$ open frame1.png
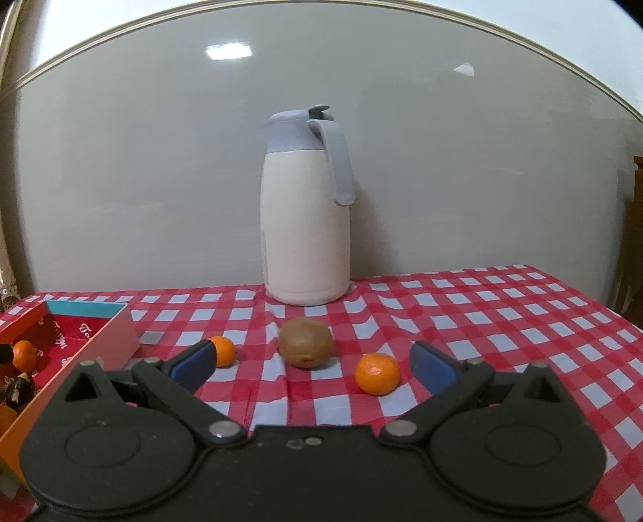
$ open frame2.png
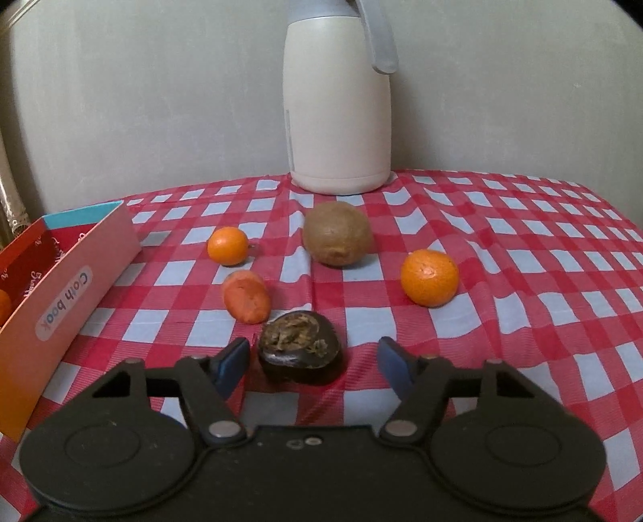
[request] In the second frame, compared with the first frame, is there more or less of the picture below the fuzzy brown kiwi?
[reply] more
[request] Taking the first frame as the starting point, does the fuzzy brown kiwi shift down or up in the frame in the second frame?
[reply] up
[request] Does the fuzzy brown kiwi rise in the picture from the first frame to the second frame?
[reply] yes
